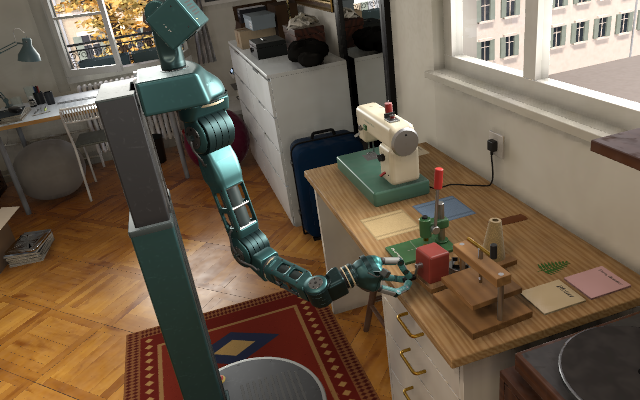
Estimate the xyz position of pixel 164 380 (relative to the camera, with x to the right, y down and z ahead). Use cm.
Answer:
(-68.5, 79.5, 235.8)

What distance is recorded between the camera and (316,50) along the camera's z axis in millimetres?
3120

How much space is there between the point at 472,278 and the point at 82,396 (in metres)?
1.860

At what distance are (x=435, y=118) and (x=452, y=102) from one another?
0.183 meters

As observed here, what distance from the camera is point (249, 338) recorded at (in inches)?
99.93

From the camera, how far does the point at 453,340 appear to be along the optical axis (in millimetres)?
1264

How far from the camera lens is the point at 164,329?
1.462 metres

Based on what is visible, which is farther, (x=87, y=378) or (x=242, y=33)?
(x=242, y=33)

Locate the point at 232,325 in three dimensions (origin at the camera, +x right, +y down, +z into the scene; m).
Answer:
(-0.432, 0.620, 2.644)

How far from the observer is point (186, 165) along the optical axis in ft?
14.692

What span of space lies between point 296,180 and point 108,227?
157.5cm

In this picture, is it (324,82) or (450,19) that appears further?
(324,82)

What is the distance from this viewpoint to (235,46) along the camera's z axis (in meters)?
4.149

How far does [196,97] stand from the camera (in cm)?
126.5

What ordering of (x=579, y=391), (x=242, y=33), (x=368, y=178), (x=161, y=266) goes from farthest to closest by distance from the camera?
1. (x=242, y=33)
2. (x=368, y=178)
3. (x=161, y=266)
4. (x=579, y=391)

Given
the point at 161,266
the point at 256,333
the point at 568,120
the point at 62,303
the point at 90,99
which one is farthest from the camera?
the point at 90,99

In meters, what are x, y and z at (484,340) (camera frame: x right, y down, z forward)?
(0.384, 0.328, 1.251)

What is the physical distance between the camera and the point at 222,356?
8.035 feet

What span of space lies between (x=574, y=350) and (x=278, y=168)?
2.529 m

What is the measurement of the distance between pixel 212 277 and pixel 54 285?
99.5 centimetres

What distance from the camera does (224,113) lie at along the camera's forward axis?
1.387 m

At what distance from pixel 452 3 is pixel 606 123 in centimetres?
87.0

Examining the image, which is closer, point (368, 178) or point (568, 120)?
point (568, 120)
